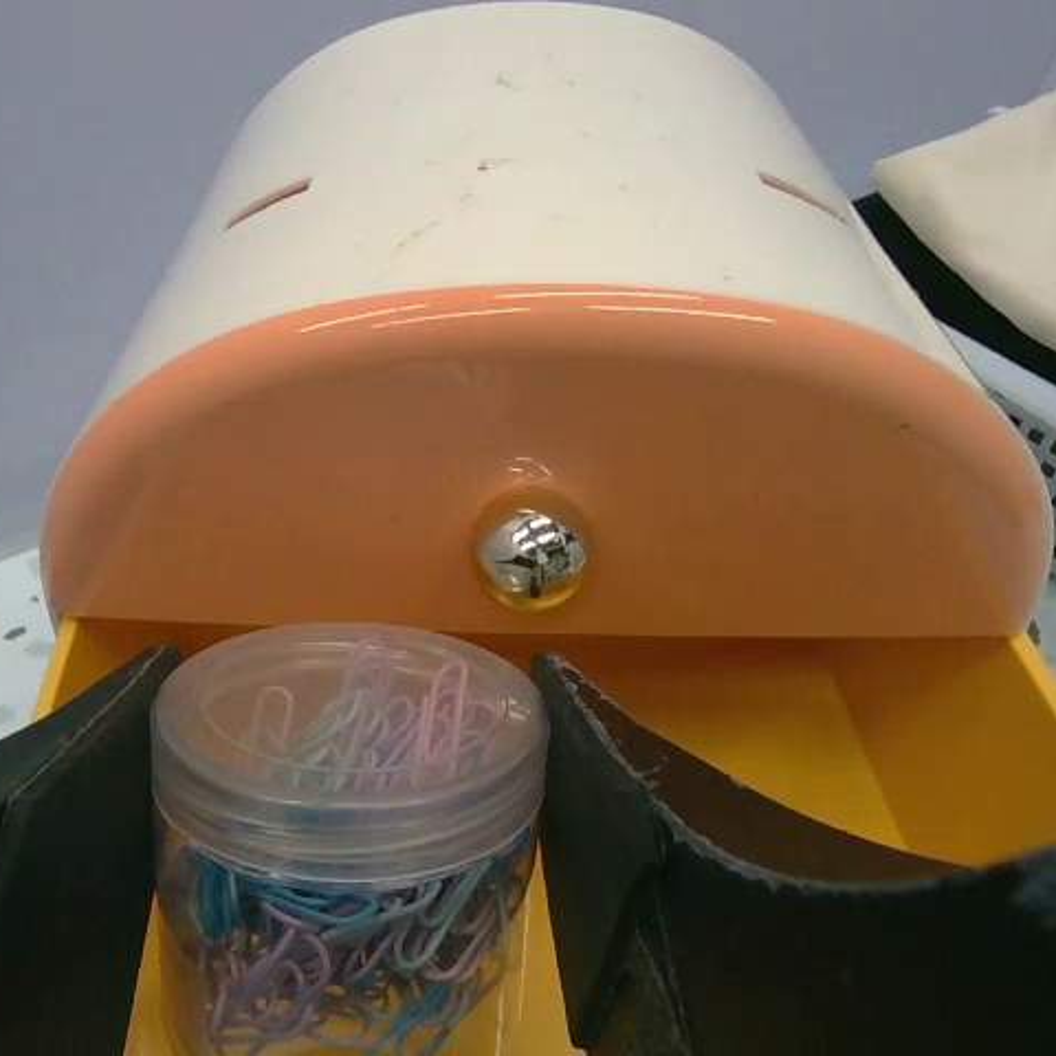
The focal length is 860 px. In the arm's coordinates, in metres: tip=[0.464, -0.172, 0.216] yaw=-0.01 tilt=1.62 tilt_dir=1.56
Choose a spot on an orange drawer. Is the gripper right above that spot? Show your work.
Orange drawer: pixel (566, 438)
Where the gripper would land: (356, 676)
Error right in the image ≈ 0.039 m
Error up in the image ≈ 0.031 m
Image right, in the arm's axes = (cos(yaw), sin(yaw)) = (cos(-0.01), sin(-0.01)) = (1.000, -0.010)
Image up, in the arm's axes = (-sin(yaw), cos(yaw)) = (0.010, 1.000)
Move = error right · image right + error up · image up = 0.039 · (1.000, -0.010) + 0.031 · (0.010, 1.000) = (0.039, 0.031) m
New position = tip + move = (0.464, -0.172) + (0.039, 0.031) = (0.503, -0.141) m
Distance to move = √(0.039² + 0.031²) = 0.050 m
Lined up (within 0.02 m)? 0.050 ≥ 0.02, so no
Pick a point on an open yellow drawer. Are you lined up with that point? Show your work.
Open yellow drawer: pixel (830, 727)
Where the gripper would land: (356, 676)
Error right in the image ≈ 0.128 m
Error up in the image ≈ 0.049 m (measured parallel to the ground, though from here the point appears below the landing spot)
Image right, in the arm's axes = (cos(yaw), sin(yaw)) = (cos(-0.01), sin(-0.01)) = (1.000, -0.010)
Image up, in the arm's axes = (-sin(yaw), cos(yaw)) = (0.010, 1.000)
Move = error right · image right + error up · image up = 0.128 · (1.000, -0.010) + 0.049 · (0.010, 1.000) = (0.128, 0.048) m
New position = tip + move = (0.464, -0.172) + (0.128, 0.048) = (0.592, -0.124) m
Distance to move = √(0.128² + 0.048²) = 0.137 m
Lined up (within 0.02 m)? 0.137 ≥ 0.02, so no
